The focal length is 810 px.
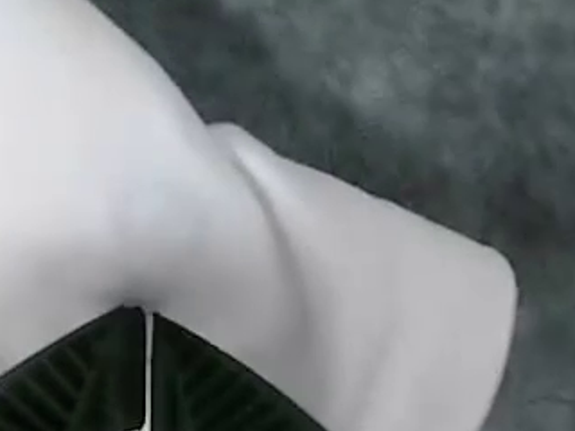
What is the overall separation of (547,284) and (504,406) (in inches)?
0.99

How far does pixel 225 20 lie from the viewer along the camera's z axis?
119 mm

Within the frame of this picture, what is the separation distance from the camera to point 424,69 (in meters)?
0.125

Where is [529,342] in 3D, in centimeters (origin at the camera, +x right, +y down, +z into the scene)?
(4.1, 2.2, 14.6)

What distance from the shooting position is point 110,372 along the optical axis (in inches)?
4.56

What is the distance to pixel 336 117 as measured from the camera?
0.127 meters

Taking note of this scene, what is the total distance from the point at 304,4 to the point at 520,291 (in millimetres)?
62

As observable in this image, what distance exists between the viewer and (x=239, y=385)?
112 millimetres

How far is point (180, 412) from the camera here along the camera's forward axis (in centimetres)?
11.1

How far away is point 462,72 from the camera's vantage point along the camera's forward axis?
12.6cm

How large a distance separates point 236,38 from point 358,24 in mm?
18

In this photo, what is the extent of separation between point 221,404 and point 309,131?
44 millimetres

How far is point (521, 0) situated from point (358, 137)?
0.031m

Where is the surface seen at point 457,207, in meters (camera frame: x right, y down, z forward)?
(0.027, -0.001, 0.135)

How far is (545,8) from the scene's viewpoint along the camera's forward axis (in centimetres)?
12.4

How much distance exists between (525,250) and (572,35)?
35mm

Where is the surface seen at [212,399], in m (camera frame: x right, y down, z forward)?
(-0.010, 0.025, 0.109)

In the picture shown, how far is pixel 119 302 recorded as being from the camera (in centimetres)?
12.7
